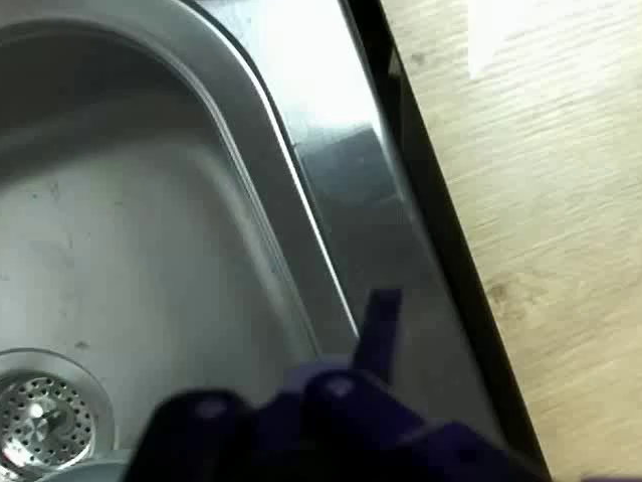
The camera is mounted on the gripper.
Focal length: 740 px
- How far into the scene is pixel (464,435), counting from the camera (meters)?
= 0.094
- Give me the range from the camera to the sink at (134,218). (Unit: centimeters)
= 53.1
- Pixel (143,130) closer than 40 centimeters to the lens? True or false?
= False.
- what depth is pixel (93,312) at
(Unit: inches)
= 21.2
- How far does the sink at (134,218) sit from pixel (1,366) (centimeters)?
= 13.5
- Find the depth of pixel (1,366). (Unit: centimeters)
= 54.6
